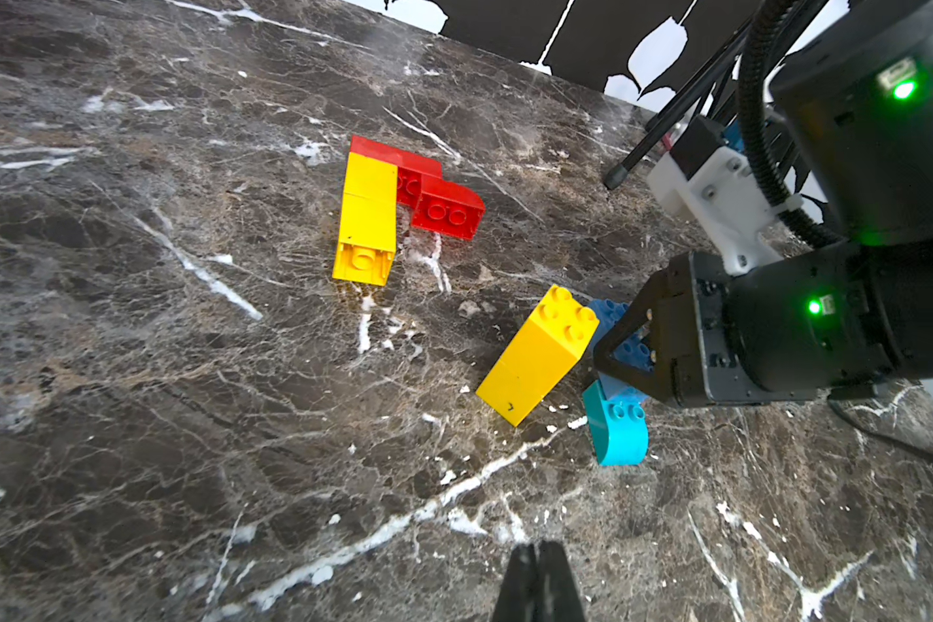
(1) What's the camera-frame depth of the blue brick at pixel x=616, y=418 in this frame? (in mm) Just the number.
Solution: 278
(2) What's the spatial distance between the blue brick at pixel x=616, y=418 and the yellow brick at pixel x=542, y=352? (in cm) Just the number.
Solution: 8.5
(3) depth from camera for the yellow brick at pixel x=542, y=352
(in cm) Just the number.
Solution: 22.3
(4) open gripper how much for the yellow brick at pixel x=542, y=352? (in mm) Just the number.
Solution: 31
